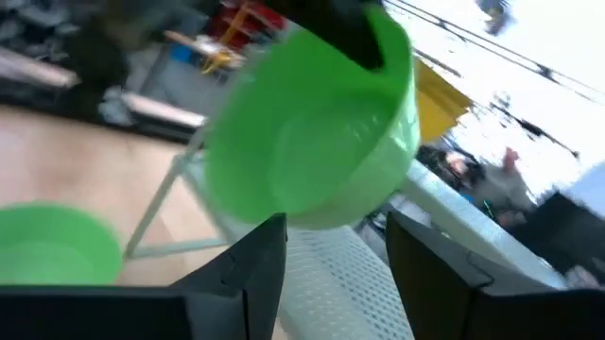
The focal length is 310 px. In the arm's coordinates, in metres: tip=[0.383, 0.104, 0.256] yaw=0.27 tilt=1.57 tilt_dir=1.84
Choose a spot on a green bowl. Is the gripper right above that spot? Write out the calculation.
Green bowl: pixel (314, 138)
Spot straight below the gripper: below the image
Offset right in the image: about -0.008 m
Offset up in the image: about 0.089 m
Image right, in the arm's axes = (cos(yaw), sin(yaw)) = (cos(0.27), sin(0.27)) = (0.964, 0.267)
Image up, in the arm's axes = (-sin(yaw), cos(yaw)) = (-0.267, 0.964)
Move = offset right * image right + offset up * image up = -0.008 * (0.964, 0.267) + 0.089 * (-0.267, 0.964) = (-0.031, 0.084) m
New position = tip + move = (0.383, 0.104) + (-0.031, 0.084) = (0.352, 0.188) m
Distance to move = sqrt((-0.031)^2 + 0.084^2) = 0.090 m
Lined up (within 0.02 m)? 0.090 >= 0.02, so no
